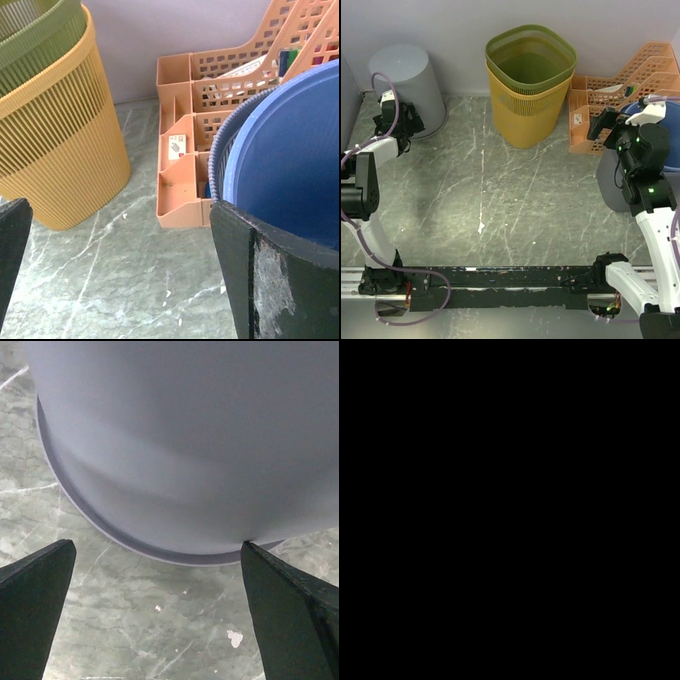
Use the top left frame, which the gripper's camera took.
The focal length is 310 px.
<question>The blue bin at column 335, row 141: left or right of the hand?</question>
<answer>Right</answer>
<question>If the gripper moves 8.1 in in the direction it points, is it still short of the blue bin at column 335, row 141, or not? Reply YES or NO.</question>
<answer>NO</answer>
